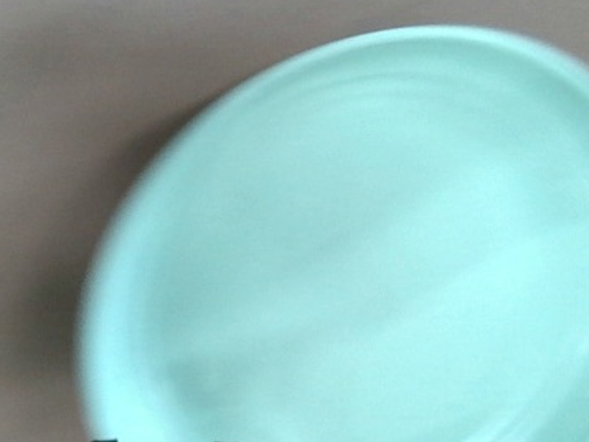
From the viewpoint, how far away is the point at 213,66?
0.193 metres

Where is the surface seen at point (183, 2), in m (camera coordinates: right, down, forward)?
(-0.032, -0.063, 0.185)

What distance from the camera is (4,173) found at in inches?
7.25

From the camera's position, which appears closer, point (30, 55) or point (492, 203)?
point (30, 55)

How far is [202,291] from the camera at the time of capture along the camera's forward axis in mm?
208

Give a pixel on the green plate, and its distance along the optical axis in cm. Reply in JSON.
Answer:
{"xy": [388, 279], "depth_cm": 22.7}

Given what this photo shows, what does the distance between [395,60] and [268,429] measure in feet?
0.444

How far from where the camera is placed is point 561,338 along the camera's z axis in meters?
0.247

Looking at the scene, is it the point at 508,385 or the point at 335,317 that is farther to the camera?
the point at 508,385

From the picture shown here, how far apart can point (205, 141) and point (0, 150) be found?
62mm

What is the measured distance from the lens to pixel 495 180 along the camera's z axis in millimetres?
225

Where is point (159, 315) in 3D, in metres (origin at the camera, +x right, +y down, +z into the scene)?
(-0.045, 0.031, 0.206)

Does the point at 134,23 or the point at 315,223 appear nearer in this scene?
the point at 134,23

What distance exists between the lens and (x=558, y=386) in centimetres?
25.1

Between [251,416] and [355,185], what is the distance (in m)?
0.091

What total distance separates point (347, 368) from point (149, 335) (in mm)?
74

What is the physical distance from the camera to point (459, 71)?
201 mm

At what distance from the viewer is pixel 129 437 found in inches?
8.09
